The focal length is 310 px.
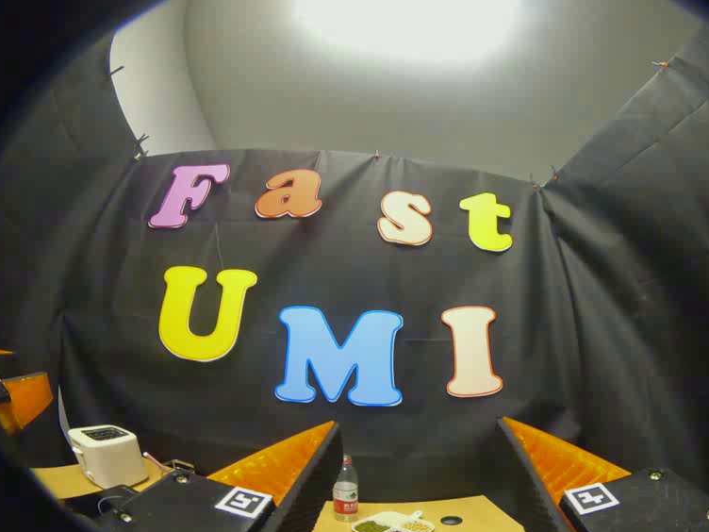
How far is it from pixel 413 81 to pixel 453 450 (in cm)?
226.7

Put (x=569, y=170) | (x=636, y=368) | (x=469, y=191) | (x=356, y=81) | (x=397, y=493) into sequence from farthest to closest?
1. (x=356, y=81)
2. (x=469, y=191)
3. (x=569, y=170)
4. (x=397, y=493)
5. (x=636, y=368)

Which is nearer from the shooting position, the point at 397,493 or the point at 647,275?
the point at 647,275

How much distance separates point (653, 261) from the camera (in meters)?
0.429

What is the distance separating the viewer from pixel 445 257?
91.8cm

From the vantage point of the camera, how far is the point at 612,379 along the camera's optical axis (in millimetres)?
488

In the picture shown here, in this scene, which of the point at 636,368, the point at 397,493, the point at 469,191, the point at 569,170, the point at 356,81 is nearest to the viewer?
the point at 636,368

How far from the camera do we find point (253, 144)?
96.81 inches

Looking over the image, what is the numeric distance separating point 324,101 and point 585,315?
2249 mm

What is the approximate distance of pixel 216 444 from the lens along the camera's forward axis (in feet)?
2.211

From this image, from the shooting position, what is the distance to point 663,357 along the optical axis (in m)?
0.353

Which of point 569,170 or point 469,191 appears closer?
point 569,170

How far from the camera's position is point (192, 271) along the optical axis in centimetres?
89.2

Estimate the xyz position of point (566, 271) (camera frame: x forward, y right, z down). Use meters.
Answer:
(0.798, 0.671, 0.001)

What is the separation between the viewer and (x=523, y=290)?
0.837 meters

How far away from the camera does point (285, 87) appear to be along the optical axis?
1.866 meters

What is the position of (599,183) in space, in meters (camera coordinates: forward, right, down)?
(0.611, 0.654, -0.294)

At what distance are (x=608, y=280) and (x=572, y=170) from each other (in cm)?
43.3

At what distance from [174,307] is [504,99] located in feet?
7.383

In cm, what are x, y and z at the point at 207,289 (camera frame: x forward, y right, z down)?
(87.2, -46.5, 6.7)

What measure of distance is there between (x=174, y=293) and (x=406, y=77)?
194.4 cm

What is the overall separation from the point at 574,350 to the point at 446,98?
6.410ft

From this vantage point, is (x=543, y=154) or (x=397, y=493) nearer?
(x=397, y=493)
